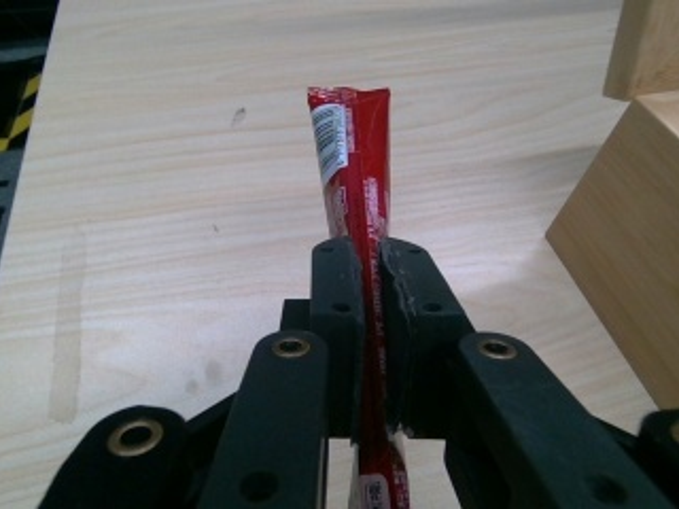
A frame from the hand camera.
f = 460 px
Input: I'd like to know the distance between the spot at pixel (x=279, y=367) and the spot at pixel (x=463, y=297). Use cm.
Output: 13.8
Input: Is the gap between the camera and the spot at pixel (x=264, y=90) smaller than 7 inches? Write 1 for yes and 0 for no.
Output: 0
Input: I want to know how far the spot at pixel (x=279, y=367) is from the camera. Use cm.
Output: 6.6
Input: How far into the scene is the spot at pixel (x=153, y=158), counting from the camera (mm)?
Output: 233
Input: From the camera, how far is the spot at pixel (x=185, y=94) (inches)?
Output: 10.5
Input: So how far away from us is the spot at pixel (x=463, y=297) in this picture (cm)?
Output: 19.1
